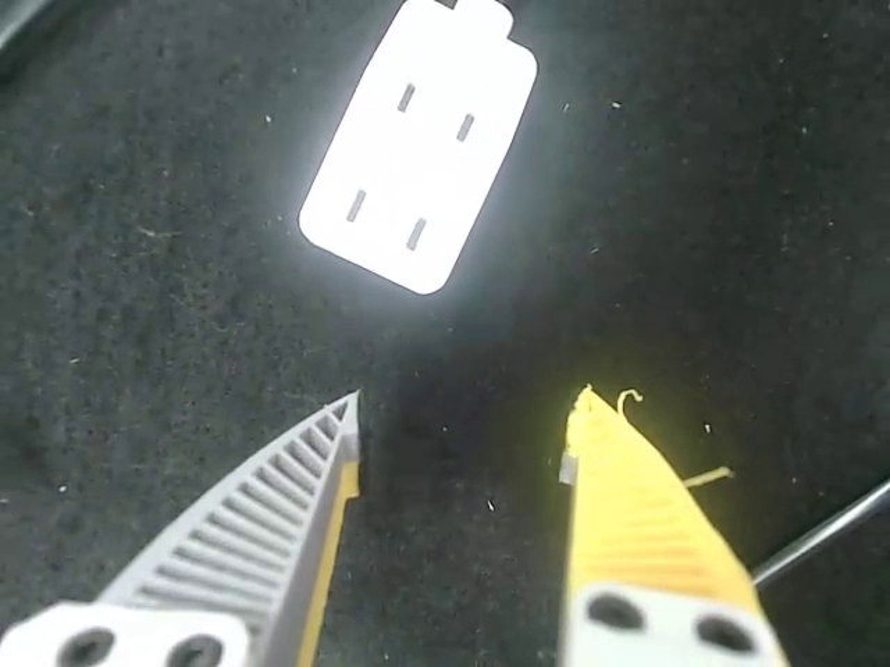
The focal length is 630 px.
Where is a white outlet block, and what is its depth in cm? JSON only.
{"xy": [419, 146], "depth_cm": 11.2}
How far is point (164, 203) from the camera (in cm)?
13.1
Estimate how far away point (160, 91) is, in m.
0.13
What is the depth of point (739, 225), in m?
0.14
